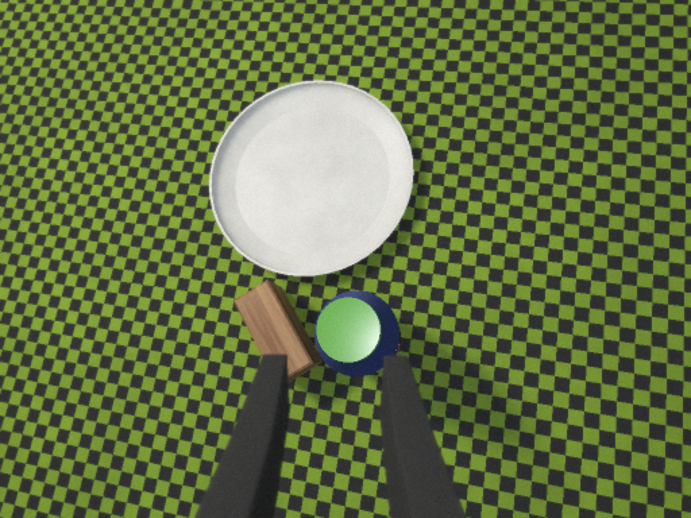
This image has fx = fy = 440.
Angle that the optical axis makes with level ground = 76°
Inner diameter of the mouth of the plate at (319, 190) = 15.4cm
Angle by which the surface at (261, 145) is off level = 0°
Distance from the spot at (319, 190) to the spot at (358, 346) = 16.8cm
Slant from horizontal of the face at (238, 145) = 21°
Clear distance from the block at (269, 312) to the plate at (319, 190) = 0.9cm
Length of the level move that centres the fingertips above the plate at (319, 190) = 15.1cm
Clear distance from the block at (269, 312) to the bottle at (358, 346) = 1.4cm
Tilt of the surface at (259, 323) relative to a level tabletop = 0°
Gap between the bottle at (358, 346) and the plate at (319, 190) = 2.8cm
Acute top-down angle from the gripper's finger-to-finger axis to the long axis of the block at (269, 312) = 59°
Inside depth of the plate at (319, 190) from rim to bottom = 1.0cm
